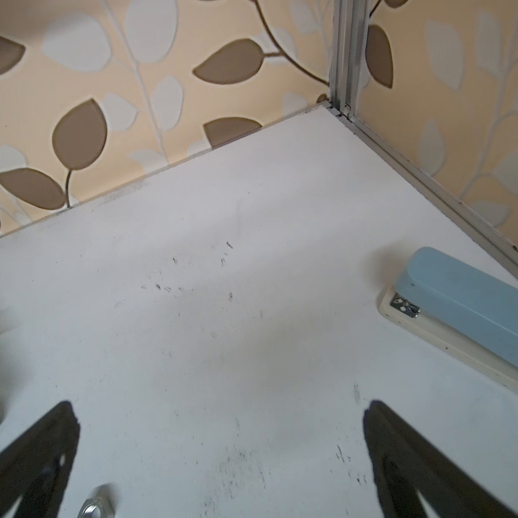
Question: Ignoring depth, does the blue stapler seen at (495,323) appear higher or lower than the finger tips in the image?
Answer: In the image, the blue stapler seen at (495,323) appears higher than the finger tips.

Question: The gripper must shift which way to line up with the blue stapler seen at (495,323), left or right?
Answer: Right, no doubt.

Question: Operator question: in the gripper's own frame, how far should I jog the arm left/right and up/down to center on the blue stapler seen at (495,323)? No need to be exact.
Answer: Go 18 centimeters right and 4 centimeters down.

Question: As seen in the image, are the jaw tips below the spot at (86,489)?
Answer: No.

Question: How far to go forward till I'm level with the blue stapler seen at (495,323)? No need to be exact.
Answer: About 9 centimeters.

